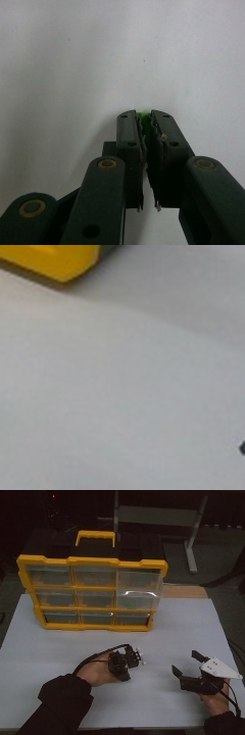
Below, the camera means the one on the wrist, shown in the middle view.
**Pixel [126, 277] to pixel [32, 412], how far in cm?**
12 cm

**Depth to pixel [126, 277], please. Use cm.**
31 cm

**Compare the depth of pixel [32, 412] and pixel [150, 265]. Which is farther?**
Pixel [150, 265]

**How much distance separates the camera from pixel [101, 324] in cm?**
28 cm

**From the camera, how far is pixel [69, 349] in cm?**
26 cm

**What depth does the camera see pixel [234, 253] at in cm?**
36 cm

